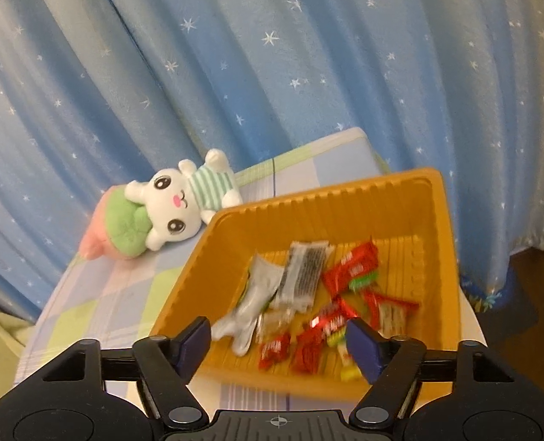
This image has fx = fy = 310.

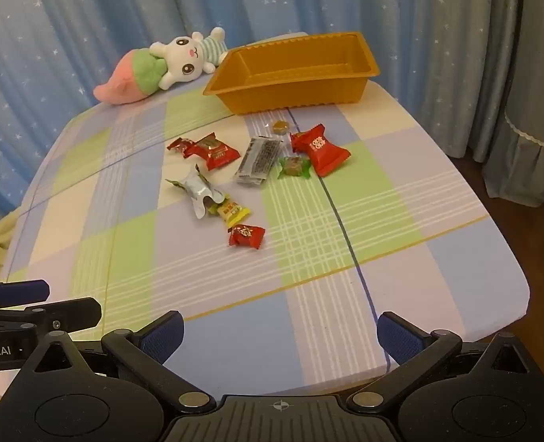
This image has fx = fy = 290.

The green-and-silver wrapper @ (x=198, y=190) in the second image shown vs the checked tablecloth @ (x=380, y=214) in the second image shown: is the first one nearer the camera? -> no
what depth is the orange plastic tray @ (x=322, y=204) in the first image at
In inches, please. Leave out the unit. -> 13.3
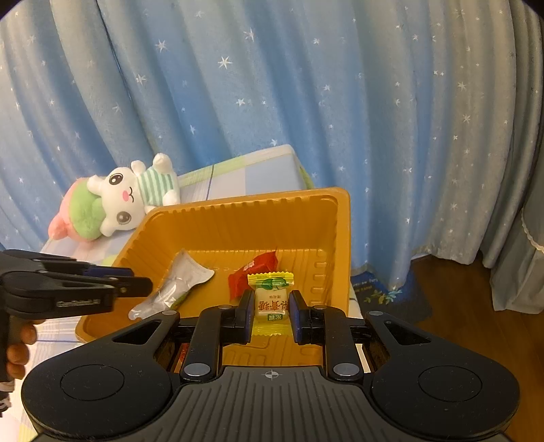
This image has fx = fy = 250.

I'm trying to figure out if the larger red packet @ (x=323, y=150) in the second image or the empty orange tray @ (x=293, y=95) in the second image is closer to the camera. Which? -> larger red packet
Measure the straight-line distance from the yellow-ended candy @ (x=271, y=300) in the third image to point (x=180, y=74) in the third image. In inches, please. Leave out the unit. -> 24.6
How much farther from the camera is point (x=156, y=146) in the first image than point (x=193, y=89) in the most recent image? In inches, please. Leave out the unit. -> 3.6
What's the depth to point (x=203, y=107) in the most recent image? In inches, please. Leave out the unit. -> 22.5
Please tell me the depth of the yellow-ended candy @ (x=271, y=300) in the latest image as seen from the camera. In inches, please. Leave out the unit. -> 5.6
